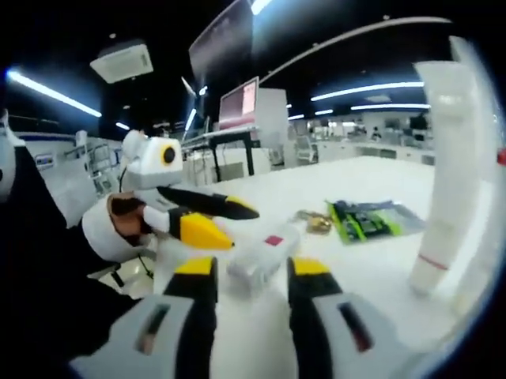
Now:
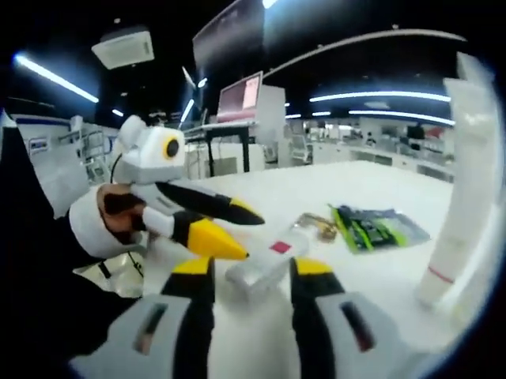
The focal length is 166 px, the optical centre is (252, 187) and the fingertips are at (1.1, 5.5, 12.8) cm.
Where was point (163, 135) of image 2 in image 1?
[160, 144]
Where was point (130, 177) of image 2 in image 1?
[135, 184]
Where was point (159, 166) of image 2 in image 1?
[158, 172]
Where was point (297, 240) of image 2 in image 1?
[289, 233]
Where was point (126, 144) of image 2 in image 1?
[128, 155]
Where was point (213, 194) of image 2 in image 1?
[210, 194]
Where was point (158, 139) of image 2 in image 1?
[156, 148]
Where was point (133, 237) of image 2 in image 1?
[141, 239]
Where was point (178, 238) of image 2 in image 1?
[174, 232]
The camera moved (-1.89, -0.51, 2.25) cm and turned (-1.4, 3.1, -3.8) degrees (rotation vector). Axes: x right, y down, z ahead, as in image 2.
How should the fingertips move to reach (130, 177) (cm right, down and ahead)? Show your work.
Same point in image 1: (135, 184)
Lens distortion: too large to triangulate
Depth ≈ 15.7 cm
Right of the camera ≈ -14.4 cm
Down from the camera ≈ -1.2 cm
From the fingertips = (right, down, depth) − fingertips = (-14.4, -1.2, 15.7) − (1.1, 5.5, 12.8) = (-15.5, -6.7, 2.9) cm
Between the fingers? no
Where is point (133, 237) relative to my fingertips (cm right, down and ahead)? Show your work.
Same point in image 1: (141, 239)
Lens distortion: too large to triangulate
Depth ≈ 17.5 cm
Right of the camera ≈ -16.1 cm
Down from the camera ≈ 6.8 cm
From the fingertips = (right, down, depth) − fingertips = (-16.1, 6.8, 17.5) − (1.1, 5.5, 12.8) = (-17.2, 1.3, 4.7) cm
Between the fingers? no
